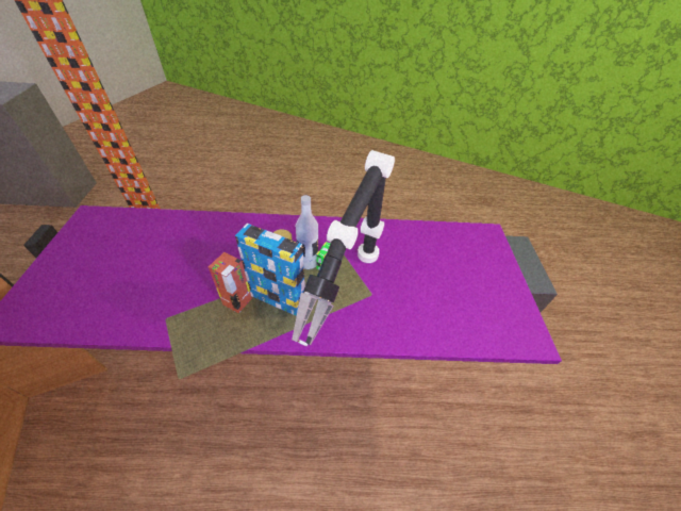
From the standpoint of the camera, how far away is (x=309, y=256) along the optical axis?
1169 millimetres

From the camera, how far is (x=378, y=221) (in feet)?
3.68

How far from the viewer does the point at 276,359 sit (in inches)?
69.55

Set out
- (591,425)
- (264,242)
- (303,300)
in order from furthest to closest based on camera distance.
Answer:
(591,425) > (264,242) > (303,300)

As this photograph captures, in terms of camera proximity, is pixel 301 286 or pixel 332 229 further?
pixel 301 286

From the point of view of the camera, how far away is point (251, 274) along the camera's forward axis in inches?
40.29

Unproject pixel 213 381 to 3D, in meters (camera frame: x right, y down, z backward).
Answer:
(-0.646, 0.641, -1.673)

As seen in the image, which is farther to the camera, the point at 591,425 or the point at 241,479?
the point at 591,425

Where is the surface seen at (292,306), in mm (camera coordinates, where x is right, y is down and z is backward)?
(-155, 162, -1053)

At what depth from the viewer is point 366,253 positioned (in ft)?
4.07

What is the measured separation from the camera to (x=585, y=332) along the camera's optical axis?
1.97 metres

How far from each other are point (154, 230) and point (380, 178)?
3.115 feet

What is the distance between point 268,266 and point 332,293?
0.21 m

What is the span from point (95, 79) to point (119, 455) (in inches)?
66.52

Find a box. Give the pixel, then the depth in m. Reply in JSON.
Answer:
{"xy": [231, 281], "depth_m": 0.972}

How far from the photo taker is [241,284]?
40.42 inches

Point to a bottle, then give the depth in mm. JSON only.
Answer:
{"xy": [308, 233], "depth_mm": 1086}

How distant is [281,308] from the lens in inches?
43.14

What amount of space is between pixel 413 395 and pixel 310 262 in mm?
964
